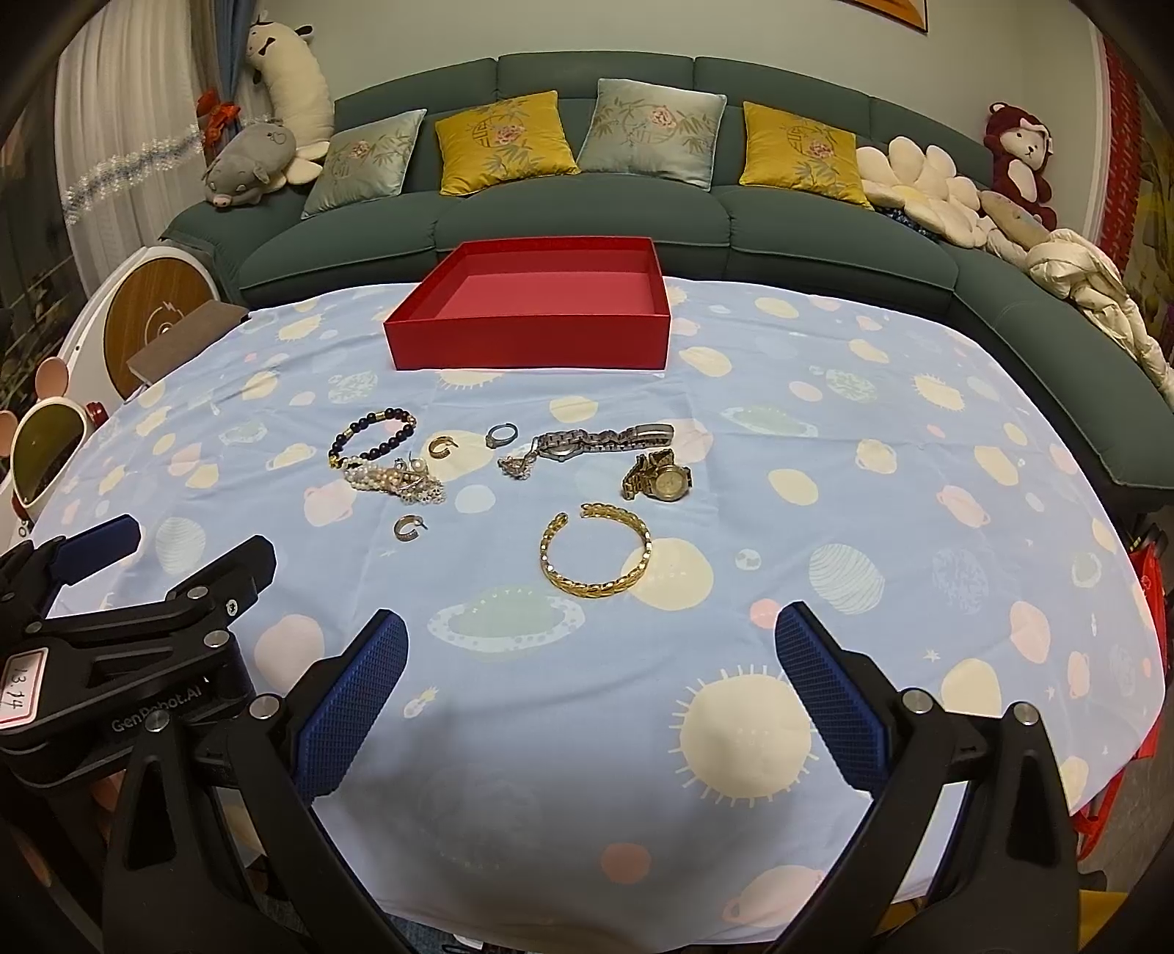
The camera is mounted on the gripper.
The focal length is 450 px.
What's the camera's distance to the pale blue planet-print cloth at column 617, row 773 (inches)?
6.2
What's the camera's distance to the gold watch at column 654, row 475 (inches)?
10.9
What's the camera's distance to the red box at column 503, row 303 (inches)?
18.5
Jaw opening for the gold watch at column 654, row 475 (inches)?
1.6
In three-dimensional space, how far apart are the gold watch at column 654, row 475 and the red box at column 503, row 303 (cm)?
30.2
